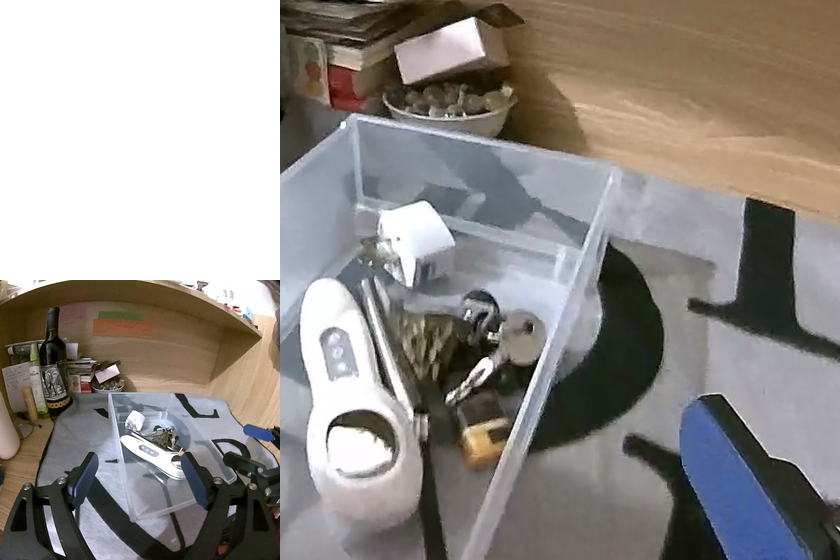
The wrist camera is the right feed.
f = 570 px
Input: How wide does the hand have to open to take the white plug charger at (417, 241)? In cm, please.
Output: 3.4
Input: distance camera the white plug charger at (417, 241)
In cm, please.
Output: 30.5
